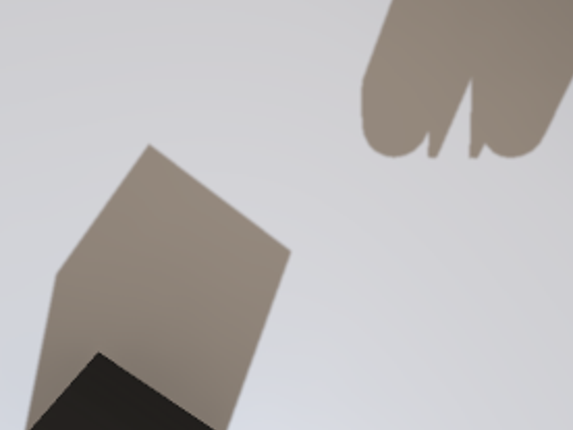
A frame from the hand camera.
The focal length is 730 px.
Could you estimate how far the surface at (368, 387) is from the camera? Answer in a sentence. Relative to the camera, the surface at (368, 387) sits at a depth of 13.9 cm.
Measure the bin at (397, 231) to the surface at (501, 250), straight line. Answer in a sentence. The bin at (397, 231) and the surface at (501, 250) sit about 1.9 cm from each other.
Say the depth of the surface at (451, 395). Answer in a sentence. The surface at (451, 395) appears at a camera distance of 13.7 cm.
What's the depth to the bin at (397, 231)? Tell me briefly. The bin at (397, 231) is at a depth of 13.0 cm.
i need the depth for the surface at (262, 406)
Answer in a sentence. Measured from the camera, the surface at (262, 406) is 14.3 cm away.
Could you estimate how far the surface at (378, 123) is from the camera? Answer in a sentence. Along the camera's viewing axis, the surface at (378, 123) is 12.6 cm out.
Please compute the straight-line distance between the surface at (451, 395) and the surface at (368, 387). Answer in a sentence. The vector from the surface at (451, 395) to the surface at (368, 387) has a length of 1.6 cm.
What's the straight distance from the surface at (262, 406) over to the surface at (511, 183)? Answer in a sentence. The surface at (262, 406) and the surface at (511, 183) are 6.4 cm apart.
